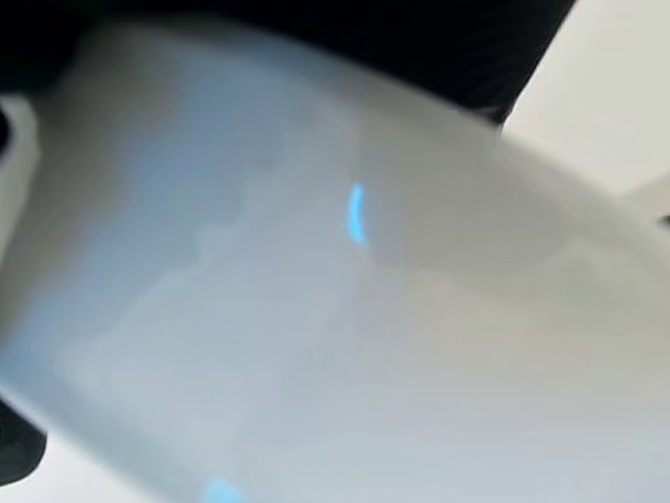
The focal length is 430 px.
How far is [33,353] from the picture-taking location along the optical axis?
8.3 cm

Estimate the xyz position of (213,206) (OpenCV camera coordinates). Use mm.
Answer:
(-18, -7, 67)

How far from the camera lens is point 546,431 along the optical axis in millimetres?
77

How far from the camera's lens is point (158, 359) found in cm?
8.3

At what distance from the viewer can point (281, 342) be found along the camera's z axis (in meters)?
0.079

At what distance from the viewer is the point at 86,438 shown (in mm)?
91

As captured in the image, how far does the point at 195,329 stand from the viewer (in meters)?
0.078

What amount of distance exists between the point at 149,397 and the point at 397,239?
0.060 metres

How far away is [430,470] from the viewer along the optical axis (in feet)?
0.275

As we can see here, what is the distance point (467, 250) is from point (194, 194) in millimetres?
43

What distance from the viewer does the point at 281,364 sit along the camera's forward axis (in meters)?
0.080

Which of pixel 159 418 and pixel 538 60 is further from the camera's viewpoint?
pixel 159 418

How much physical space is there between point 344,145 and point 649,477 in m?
0.083

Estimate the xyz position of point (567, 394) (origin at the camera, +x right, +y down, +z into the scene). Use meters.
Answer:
(0.041, 0.025, 0.074)

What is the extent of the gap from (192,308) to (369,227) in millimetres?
34
